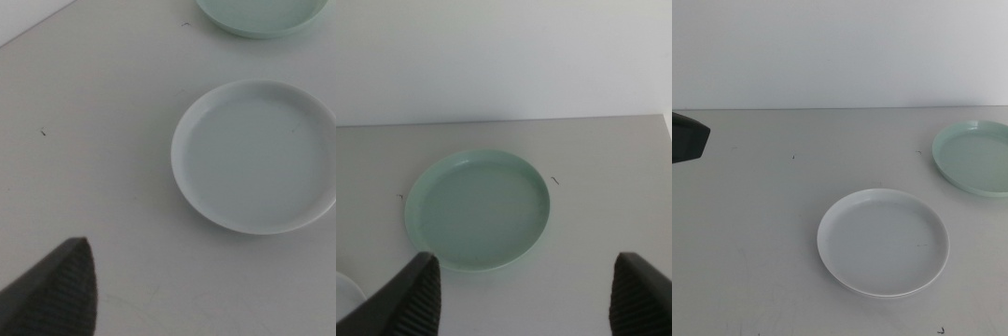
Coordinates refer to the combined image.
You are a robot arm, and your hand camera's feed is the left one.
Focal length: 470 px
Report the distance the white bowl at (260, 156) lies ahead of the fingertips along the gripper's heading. 0.392 metres
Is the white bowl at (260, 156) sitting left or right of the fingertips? Right
